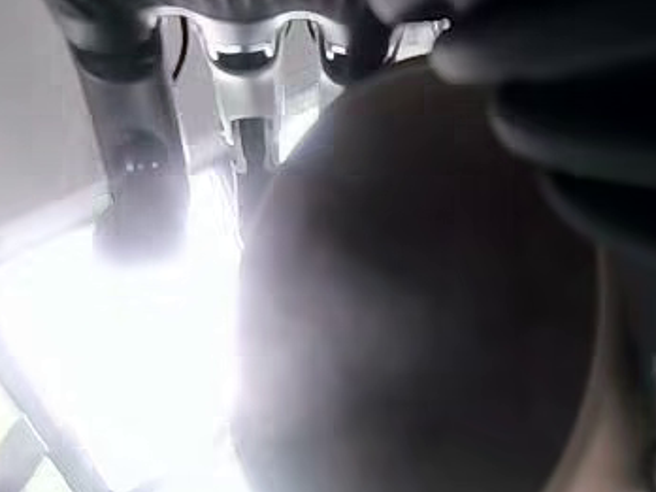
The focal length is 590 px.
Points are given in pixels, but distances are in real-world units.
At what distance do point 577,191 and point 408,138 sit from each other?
0.055m

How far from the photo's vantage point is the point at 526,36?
0.062 metres

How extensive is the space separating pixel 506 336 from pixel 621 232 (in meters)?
0.051

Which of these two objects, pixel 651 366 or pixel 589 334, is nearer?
pixel 651 366

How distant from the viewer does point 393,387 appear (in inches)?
4.95

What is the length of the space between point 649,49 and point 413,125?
0.065 metres

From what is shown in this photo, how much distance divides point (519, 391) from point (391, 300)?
0.105ft

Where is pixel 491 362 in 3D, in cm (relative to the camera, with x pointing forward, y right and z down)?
(11.5, 3.2, 2.3)

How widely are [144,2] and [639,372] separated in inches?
3.70

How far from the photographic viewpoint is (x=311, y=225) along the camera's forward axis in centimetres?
13.0

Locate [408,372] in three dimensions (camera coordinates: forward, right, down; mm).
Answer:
(125, 17, 27)

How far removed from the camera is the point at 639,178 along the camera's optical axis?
0.203 ft

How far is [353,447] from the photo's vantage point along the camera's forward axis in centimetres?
12.1

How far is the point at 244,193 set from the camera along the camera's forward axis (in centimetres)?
15.5

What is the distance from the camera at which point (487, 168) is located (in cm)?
11.1

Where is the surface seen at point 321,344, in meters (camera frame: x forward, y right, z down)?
(0.130, -0.001, 0.022)

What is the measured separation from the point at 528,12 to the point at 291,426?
0.092 m

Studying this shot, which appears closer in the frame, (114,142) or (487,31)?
(487,31)

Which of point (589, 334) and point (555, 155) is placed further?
point (589, 334)

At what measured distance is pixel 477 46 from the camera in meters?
0.067

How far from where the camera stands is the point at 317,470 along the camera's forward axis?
0.118m
